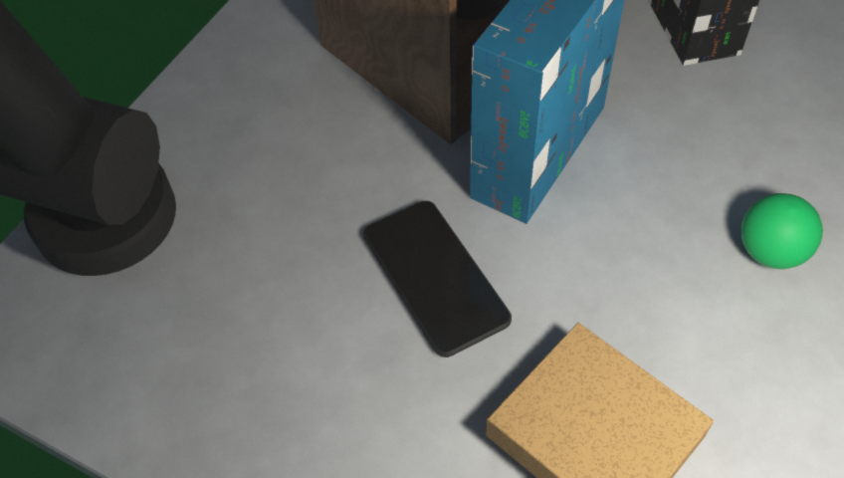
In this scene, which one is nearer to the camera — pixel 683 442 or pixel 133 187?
pixel 683 442

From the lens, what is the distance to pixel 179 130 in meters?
0.941

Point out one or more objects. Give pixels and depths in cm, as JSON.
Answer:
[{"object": "phone", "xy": [437, 278], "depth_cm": 82.0}]

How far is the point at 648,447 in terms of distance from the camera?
0.697 m

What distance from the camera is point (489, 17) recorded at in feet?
3.316

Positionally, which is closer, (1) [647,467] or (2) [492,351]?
(1) [647,467]

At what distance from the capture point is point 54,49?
2.051 m

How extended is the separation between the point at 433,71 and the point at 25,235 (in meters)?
0.416

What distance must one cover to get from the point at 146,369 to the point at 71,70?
1420 mm

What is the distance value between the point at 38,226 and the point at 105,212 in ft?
0.339

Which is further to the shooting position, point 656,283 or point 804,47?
point 804,47

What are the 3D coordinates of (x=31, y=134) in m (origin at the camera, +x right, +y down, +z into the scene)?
(-0.296, -0.079, 0.698)

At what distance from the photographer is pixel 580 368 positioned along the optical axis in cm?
73.6

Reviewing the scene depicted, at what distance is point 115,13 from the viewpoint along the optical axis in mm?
2112

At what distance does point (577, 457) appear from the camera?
27.34 inches

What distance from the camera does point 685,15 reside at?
3.082 feet

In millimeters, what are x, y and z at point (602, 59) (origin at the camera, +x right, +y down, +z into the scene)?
(166, -165, 846)

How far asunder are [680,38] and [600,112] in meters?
0.124
